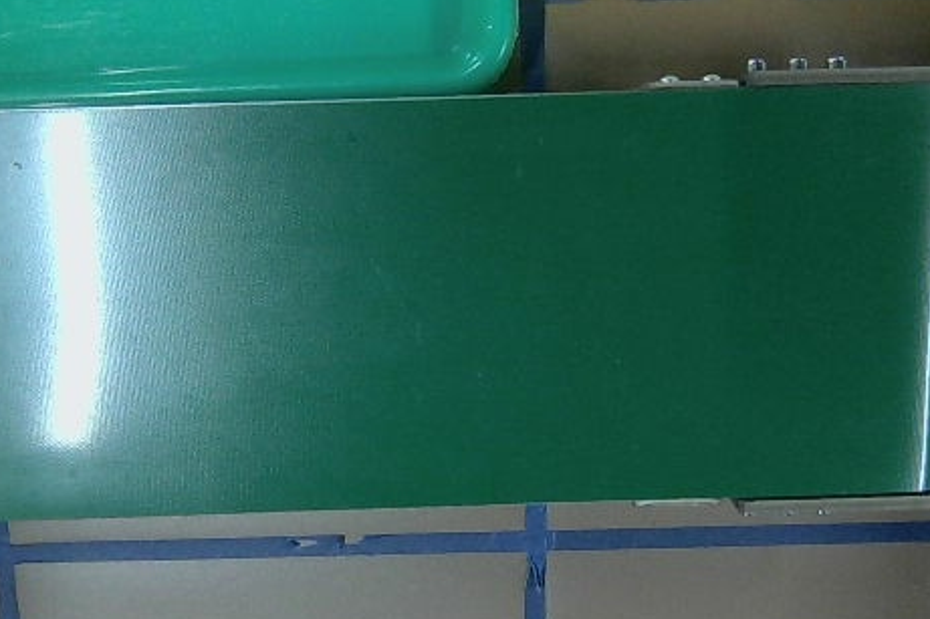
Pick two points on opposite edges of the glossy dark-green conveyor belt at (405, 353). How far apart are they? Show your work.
Actual span: about 14.6 cm
Edge pixels: (398, 101), (410, 504)
Apparent span = sqrt((410 - 398)^2 + (504 - 101)^2) = 403 px
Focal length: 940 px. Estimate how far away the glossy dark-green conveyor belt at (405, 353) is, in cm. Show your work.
Depth = focal length * actual span / apparent span = 940 * 14.6 / 403 = 34.1 cm
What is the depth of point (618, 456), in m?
0.35
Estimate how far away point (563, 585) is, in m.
0.43
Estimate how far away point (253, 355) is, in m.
0.34
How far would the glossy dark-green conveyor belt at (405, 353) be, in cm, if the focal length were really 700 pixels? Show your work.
Depth = focal length * actual span / apparent span = 700 * 14.6 / 403 = 25.4 cm
